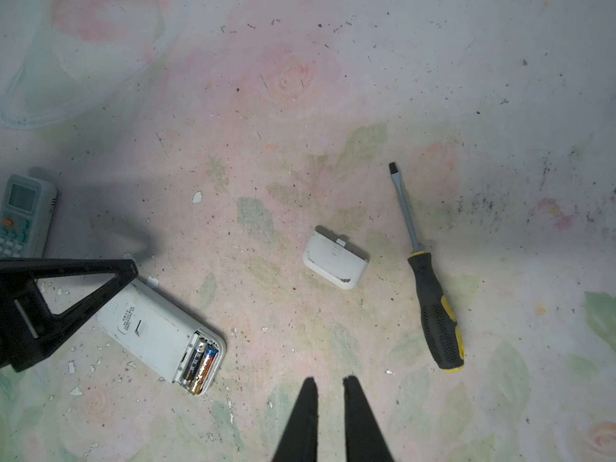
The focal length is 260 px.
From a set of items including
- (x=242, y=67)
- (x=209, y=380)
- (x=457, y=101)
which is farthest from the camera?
(x=242, y=67)

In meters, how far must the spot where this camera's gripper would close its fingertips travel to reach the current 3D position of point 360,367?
0.141

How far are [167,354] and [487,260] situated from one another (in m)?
0.289

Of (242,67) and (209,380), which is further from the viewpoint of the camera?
(242,67)

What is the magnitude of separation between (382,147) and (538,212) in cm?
13.0

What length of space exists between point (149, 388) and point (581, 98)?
0.449 metres

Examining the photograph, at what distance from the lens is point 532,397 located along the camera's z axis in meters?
0.180

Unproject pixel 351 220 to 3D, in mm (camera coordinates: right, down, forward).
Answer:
(39, -8, 227)

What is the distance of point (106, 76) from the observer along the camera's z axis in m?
0.313

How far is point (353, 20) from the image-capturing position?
24.2 centimetres

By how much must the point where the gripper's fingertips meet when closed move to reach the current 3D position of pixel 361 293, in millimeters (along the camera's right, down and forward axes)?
(41, -4, 128)

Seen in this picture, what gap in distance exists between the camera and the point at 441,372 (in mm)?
198

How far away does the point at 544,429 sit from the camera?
0.176 meters

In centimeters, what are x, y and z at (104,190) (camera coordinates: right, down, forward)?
(-21.9, -4.0, 30.2)

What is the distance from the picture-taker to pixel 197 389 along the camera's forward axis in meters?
0.241

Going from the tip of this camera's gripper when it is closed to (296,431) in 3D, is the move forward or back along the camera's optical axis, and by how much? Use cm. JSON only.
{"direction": "back", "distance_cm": 2.4}

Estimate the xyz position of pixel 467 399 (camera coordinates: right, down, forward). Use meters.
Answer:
(0.127, 0.125, 0.191)

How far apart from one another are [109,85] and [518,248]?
431 millimetres

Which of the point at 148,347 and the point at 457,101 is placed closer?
the point at 457,101

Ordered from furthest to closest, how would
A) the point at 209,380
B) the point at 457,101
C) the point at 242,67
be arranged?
the point at 242,67
the point at 209,380
the point at 457,101

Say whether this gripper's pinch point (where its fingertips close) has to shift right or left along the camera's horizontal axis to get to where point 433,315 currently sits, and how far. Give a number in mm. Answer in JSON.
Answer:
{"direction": "right", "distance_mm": 87}

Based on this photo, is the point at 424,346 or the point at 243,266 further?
the point at 243,266

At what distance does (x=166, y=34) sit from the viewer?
29.6cm

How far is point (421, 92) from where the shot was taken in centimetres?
22.0

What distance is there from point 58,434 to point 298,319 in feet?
0.981

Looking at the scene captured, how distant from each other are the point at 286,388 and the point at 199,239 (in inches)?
6.14

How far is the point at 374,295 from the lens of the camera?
0.217m
